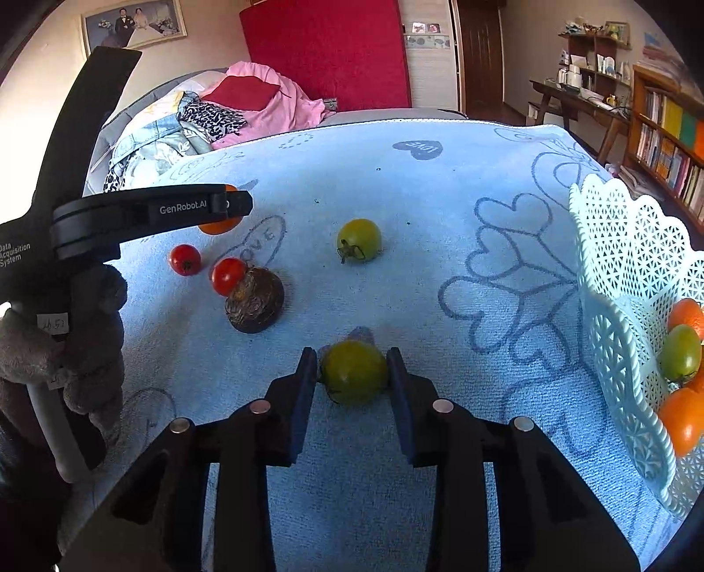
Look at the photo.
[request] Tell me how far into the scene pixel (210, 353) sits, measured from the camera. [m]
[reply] 0.149 m or so.
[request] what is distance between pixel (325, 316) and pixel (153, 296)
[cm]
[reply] The distance is about 16.4 cm.
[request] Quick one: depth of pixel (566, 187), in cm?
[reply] The depth is 19.9 cm.
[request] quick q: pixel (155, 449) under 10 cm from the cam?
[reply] yes
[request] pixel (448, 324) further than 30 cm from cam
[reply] no
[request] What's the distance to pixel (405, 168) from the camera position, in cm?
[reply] I'd say 25.5 cm.
